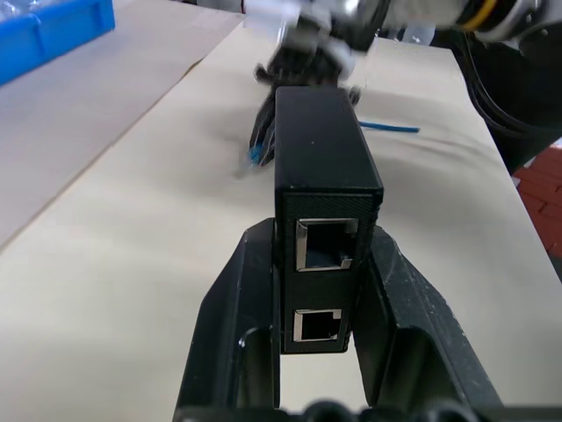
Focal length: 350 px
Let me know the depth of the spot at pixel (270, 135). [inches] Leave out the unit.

11.6

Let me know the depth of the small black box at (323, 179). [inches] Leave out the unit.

2.6

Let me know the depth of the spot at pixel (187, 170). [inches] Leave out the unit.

11.8

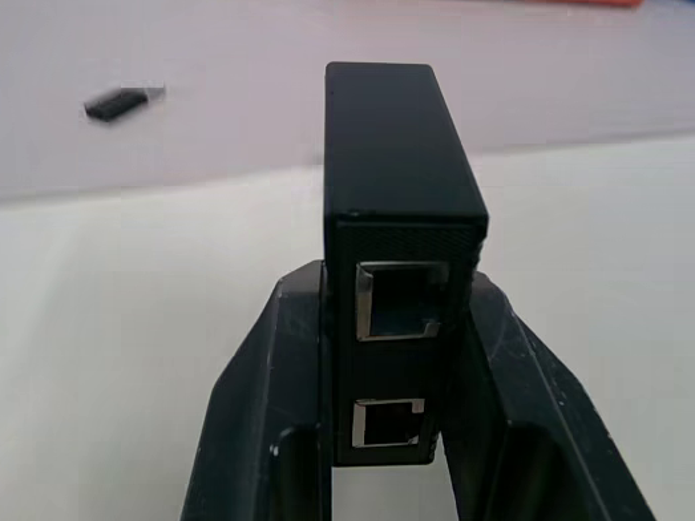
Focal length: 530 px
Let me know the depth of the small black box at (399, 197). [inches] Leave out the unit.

2.5

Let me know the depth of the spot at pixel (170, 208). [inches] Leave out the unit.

6.8

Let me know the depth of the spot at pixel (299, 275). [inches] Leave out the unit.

3.3

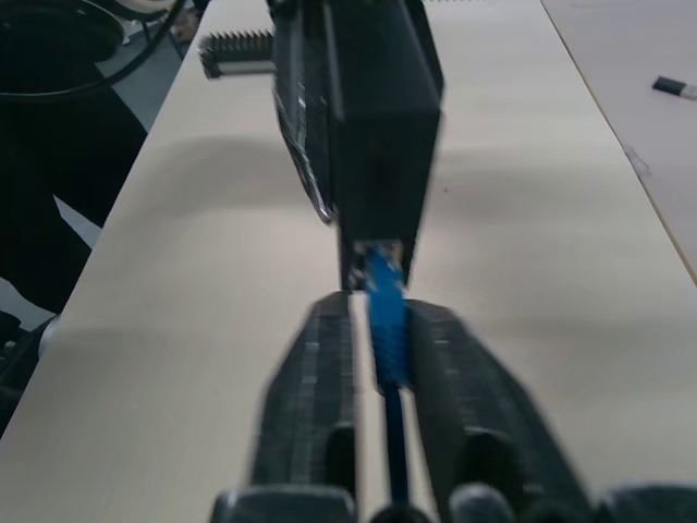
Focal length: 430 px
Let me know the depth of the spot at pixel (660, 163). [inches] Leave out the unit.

11.7

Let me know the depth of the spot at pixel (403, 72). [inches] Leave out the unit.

2.8

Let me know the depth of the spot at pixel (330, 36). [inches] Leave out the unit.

3.1

